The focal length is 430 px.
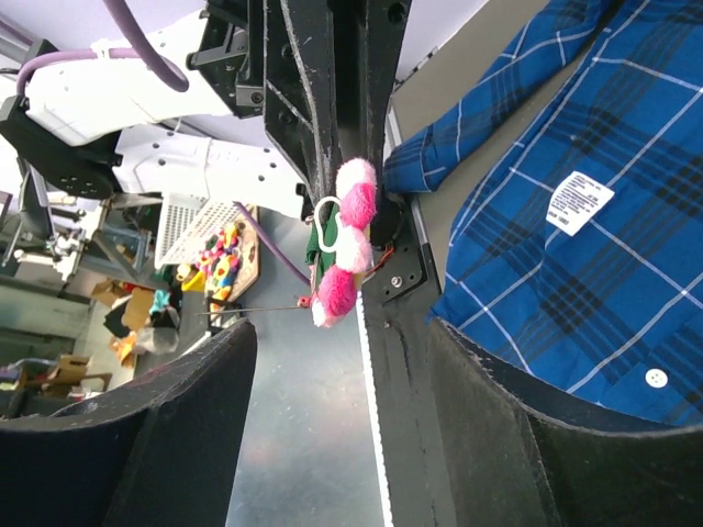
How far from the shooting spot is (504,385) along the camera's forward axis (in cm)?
8.9

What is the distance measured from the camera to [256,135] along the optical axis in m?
0.803

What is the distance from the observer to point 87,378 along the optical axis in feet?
14.421

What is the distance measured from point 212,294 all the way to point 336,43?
2.567ft

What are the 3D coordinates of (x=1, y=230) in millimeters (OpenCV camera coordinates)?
(-2610, -278, 3173)

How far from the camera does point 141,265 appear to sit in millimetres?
3783

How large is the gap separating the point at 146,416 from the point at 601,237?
0.380m

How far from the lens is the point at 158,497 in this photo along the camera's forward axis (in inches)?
2.85

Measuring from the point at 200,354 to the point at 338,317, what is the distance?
0.054m

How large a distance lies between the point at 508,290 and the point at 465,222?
9.6cm

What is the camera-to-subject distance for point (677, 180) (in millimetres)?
328

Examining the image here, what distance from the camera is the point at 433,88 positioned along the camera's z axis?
60.0cm

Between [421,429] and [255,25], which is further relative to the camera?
[421,429]

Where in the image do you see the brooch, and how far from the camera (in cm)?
(346, 243), 14.0 cm

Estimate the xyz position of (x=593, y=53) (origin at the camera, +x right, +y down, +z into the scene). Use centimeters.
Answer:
(23.2, -20.5, 40.8)

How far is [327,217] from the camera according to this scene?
154 millimetres

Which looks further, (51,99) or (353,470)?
(353,470)

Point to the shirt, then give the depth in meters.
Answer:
(594, 264), 0.357 meters

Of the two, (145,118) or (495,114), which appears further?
(495,114)
